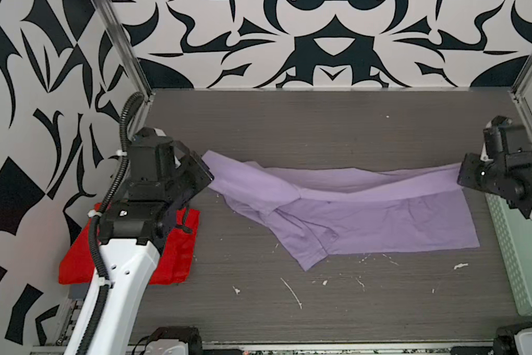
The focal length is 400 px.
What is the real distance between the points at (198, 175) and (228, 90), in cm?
61.5
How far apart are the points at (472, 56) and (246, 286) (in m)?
0.895
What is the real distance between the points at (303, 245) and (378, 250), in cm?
17.2
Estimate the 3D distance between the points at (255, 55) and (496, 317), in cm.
90.0
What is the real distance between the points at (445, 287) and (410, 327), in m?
0.118
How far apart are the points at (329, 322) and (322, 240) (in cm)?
17.4
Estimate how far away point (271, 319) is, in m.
0.819
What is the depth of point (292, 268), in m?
0.884
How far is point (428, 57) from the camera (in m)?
1.194
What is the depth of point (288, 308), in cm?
83.5
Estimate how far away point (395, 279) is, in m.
0.874
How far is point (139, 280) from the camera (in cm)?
48.6
